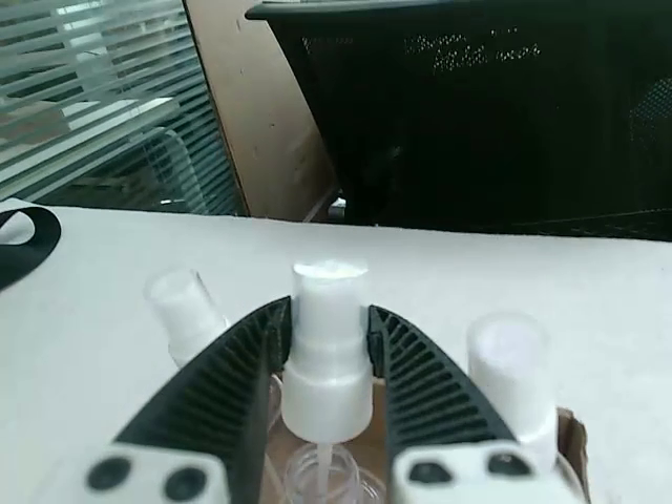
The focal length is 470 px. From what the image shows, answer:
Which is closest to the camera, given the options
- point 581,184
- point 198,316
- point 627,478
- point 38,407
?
point 198,316

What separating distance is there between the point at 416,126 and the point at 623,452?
1.090 feet

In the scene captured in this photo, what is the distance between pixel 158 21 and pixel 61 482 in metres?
1.074

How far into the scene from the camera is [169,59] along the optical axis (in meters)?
0.993

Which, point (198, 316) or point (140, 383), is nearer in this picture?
point (198, 316)

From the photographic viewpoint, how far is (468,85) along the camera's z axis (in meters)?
0.431

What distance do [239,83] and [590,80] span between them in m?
0.803

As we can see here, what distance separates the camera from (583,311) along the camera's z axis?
33.3 cm

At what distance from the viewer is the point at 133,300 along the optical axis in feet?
1.393

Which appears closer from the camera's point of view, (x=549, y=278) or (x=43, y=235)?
(x=549, y=278)

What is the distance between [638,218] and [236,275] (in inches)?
15.78

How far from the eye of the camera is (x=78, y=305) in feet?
1.411

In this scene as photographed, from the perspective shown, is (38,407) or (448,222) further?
(448,222)

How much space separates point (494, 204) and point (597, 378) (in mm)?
251

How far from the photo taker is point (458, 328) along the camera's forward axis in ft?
1.105

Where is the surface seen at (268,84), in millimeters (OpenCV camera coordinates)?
(-177, -390, 1102)

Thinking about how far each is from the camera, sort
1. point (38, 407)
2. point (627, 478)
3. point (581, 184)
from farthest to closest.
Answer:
point (581, 184) > point (38, 407) > point (627, 478)

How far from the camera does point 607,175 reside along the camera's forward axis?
17.75 inches

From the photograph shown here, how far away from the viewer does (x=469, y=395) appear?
0.316ft

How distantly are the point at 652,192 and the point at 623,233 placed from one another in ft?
0.162

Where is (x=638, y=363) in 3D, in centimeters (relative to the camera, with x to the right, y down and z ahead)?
(18.0, 6.8, 29.0)

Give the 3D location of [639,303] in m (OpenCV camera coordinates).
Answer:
(0.206, 0.036, 0.331)

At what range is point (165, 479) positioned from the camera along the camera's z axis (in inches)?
2.83
